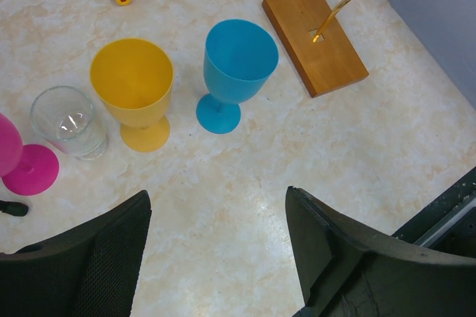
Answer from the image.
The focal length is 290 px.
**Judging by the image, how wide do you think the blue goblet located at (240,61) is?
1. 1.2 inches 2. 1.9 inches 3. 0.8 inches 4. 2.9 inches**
4

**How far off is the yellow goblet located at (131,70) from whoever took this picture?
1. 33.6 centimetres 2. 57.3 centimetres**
1

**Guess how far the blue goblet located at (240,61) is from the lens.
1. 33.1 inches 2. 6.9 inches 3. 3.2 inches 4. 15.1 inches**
4

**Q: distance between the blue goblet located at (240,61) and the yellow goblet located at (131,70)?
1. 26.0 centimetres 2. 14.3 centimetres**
2

